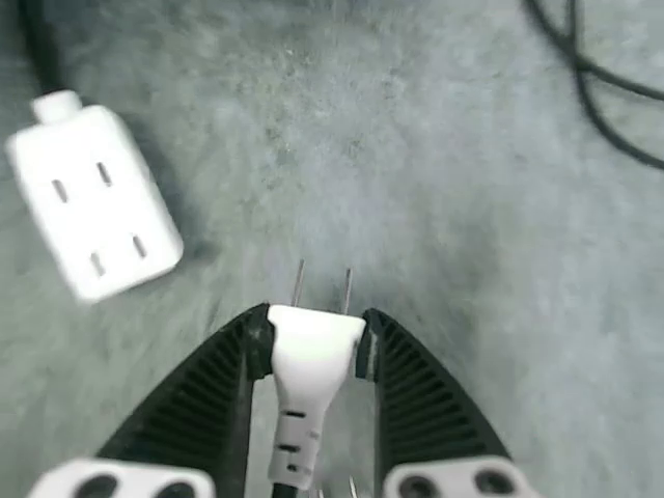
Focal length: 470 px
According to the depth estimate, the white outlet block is fourteen centimetres from the camera.
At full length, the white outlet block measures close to six centimetres.
